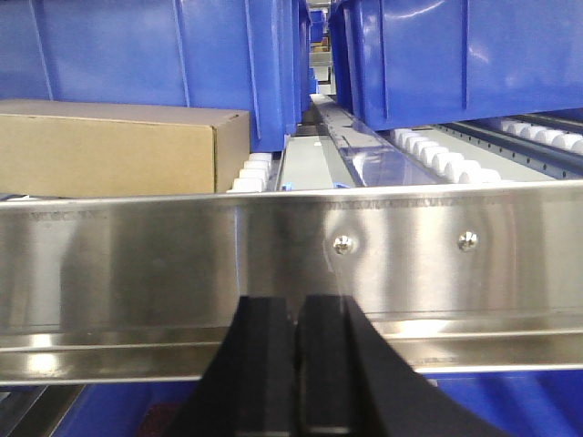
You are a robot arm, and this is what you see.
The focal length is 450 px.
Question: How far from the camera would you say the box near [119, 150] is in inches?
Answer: The photo places the box near [119, 150] at a depth of 11.8 inches.

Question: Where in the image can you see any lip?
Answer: [455, 326]

